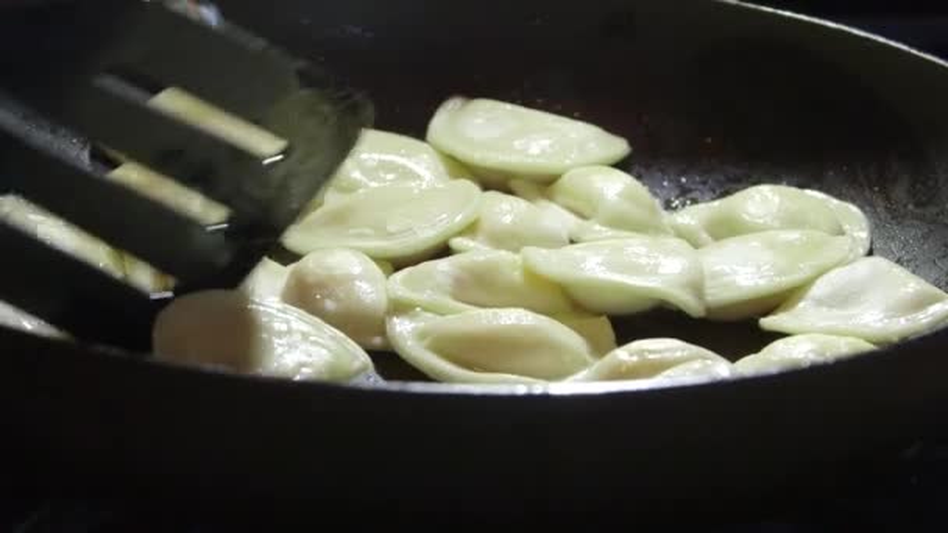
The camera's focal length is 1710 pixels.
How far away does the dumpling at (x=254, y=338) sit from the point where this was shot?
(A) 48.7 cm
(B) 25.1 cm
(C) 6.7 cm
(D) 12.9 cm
A
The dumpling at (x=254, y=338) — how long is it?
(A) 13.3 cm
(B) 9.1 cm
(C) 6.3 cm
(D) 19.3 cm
C
